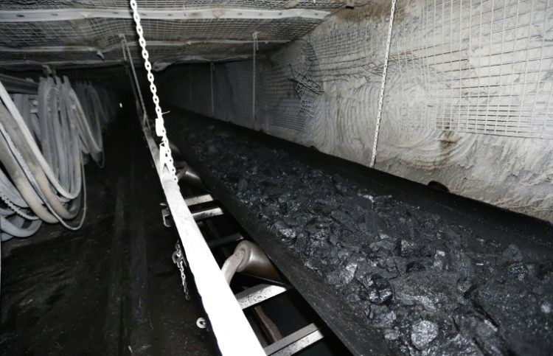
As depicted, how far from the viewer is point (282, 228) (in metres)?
1.68

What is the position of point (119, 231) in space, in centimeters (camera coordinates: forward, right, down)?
(296, -191, 65)

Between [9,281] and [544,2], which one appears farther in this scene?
[9,281]

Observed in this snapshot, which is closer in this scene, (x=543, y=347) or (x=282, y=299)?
(x=543, y=347)

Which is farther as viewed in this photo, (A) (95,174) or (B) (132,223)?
(A) (95,174)

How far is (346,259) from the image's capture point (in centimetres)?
140

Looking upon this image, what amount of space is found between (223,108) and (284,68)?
3414 millimetres

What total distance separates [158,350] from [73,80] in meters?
8.65

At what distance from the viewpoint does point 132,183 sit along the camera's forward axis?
447cm

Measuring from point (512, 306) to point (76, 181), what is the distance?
4480 mm

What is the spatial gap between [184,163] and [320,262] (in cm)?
211

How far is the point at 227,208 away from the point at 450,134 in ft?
5.91

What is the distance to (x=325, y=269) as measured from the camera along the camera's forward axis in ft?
4.42

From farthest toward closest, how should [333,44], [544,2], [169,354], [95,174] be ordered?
[95,174] → [333,44] → [169,354] → [544,2]

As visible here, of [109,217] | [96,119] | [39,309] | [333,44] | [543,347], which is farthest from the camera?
[96,119]

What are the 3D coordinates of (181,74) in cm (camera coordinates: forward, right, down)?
(990, -387, -421)

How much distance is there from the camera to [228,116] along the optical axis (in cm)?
668

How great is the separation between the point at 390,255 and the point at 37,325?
2.55 metres

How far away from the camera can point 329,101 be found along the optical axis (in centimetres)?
305

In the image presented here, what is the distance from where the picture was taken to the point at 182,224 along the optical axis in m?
1.23

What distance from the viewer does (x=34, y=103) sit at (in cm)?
359

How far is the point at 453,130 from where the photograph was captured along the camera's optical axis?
182cm

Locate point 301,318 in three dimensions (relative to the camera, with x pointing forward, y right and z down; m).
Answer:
(2.00, 0.20, 1.14)
